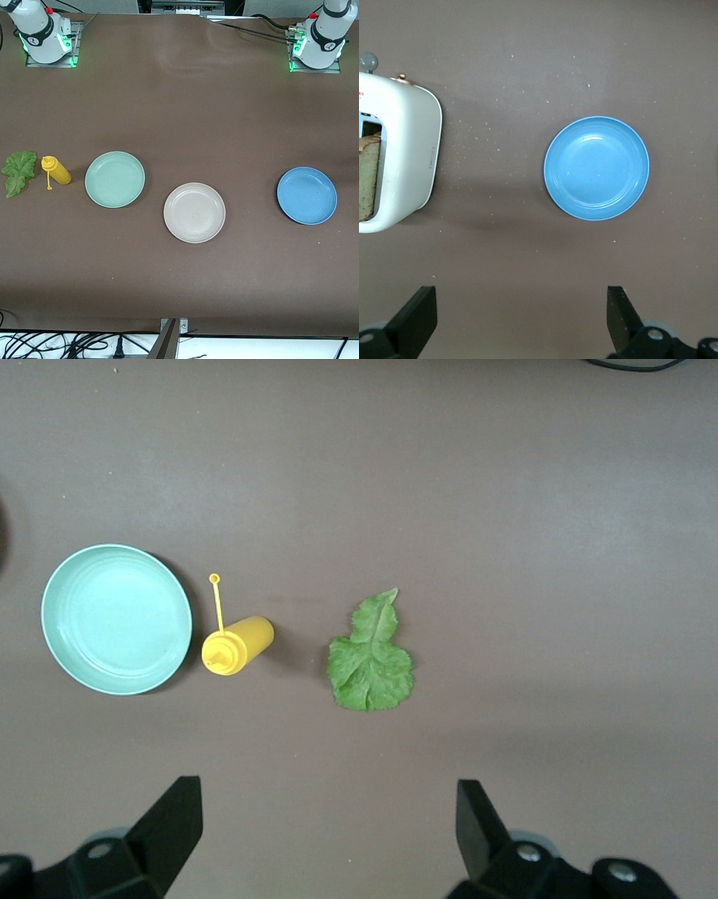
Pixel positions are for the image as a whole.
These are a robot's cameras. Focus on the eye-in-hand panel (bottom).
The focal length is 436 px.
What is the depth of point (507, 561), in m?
0.57
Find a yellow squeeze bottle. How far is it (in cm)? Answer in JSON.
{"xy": [238, 643], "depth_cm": 44.7}
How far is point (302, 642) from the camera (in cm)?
59.1
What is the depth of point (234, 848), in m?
0.64
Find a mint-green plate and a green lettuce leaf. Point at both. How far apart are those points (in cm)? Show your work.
Mint-green plate: at (115, 618), depth: about 58.5 cm
Green lettuce leaf: at (371, 656), depth: about 58.0 cm
Gap in the image plane: about 34.9 cm
Depth gap = 58.5 - 58.0 = 0.5 cm
Total distance = sqrt(gap in the image plane^2 + depth gap^2) = sqrt(34.9^2 + 0.5^2) = 34.9 cm
